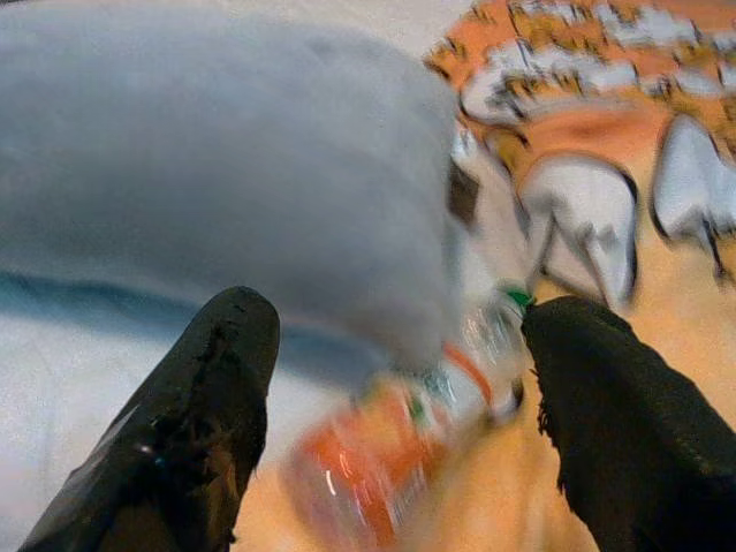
**Question:** What depth does the camera see the blurred plastic bottle near (402, 438) at, in inches?
**Answer:** 8.0 inches

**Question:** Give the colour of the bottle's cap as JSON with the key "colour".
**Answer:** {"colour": "green"}

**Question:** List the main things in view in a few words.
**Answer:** Plastic bottle, grey object, patterned orange surface, gripper fingers

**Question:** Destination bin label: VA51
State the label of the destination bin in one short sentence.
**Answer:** The destination bin label is VA51.

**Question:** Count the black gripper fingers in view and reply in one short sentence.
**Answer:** There are two black gripper fingers in view.

**Question:** I need to know if the point at (327, 171) is closer than 4 inches to the camera. Yes or no?
**Answer:** no

